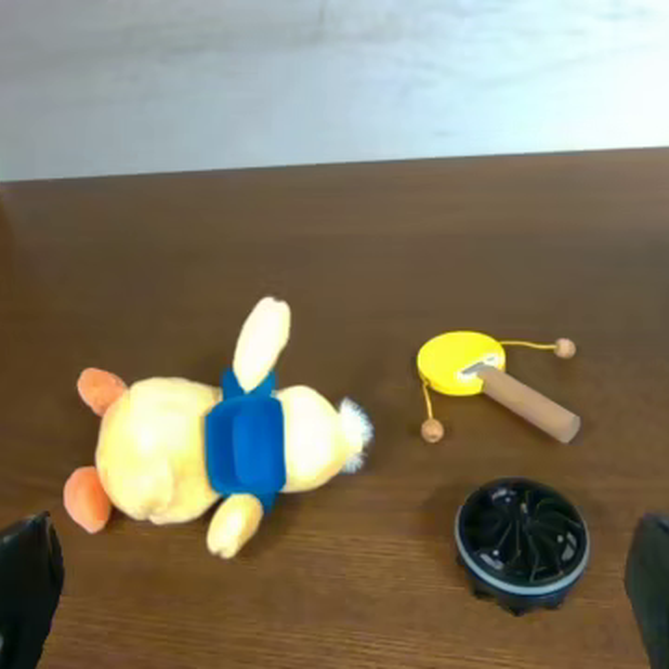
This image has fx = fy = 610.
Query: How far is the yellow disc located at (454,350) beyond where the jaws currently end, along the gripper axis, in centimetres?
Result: 23.9 centimetres forward.
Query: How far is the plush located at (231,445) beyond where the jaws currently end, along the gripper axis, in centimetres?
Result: 14.3 centimetres forward.
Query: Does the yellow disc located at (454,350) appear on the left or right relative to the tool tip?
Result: Going by the photo, right.
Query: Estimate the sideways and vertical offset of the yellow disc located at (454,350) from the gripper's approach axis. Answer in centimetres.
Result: It's 6.1 centimetres to the right and 8.8 centimetres down in the gripper's frame.
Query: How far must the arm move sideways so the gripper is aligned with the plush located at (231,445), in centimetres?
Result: It's 5.0 centimetres to the left.
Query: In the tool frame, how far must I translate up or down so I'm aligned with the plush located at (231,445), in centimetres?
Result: The gripper's vertical error to the plush located at (231,445), expressed in its own frame, is 8.5 centimetres down.
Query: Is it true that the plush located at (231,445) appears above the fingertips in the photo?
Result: Yes.
